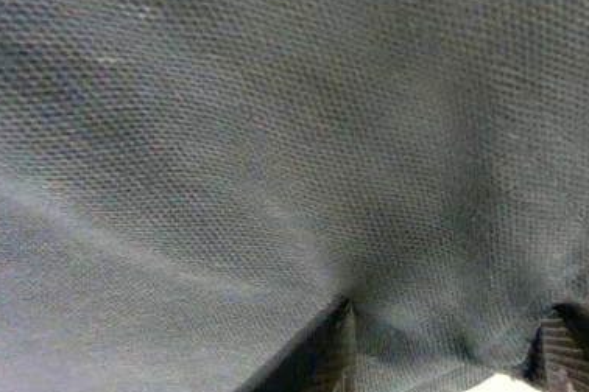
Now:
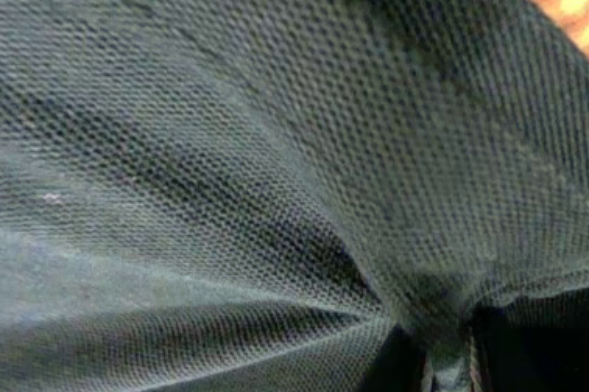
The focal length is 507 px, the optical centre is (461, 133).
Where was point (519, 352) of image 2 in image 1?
on the gripper
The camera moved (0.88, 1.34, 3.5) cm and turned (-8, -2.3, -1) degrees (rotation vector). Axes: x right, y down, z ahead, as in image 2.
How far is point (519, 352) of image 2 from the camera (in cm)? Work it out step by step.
Match in image 1: it moves with the camera, so can't triangulate
Depth by eye ≈ 6.9 cm
